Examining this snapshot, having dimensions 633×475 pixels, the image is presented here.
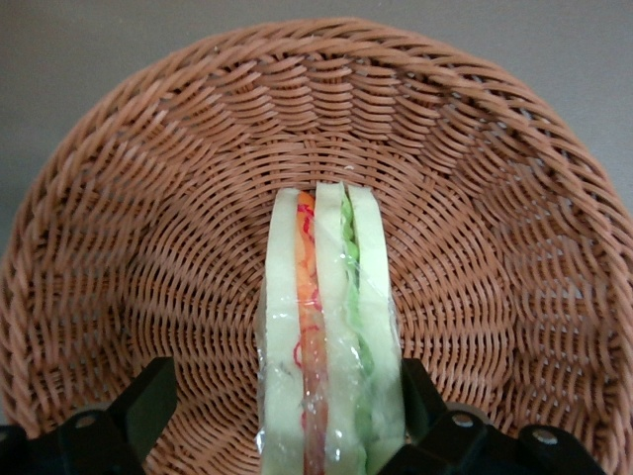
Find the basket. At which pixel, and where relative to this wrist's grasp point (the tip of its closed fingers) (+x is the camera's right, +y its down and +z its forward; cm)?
(178,197), offset (-6.5, -7.7, 4.6)

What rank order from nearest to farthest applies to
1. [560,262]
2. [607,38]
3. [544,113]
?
[544,113]
[560,262]
[607,38]

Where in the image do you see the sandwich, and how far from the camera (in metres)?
[331,327], 0.142 metres

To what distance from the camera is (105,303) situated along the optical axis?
0.690 feet

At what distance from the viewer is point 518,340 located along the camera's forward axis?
20.3 cm

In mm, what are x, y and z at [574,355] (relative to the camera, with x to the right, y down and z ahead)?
(120, 53, 180)

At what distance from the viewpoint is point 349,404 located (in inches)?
5.26

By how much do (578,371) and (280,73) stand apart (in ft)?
0.63

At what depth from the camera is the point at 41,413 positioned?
18.8 cm

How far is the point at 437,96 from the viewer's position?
0.533 feet

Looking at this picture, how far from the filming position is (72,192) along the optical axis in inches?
6.88

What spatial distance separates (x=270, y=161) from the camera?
20.1 centimetres

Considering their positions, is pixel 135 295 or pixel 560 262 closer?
pixel 560 262

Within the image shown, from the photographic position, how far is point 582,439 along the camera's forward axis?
0.575 feet

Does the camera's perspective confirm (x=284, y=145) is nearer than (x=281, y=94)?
No

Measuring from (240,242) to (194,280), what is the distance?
0.03 metres

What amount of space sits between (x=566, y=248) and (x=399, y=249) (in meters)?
0.07

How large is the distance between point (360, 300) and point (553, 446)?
0.244 feet

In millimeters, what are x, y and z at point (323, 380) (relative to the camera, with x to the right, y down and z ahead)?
(2, 49, 136)
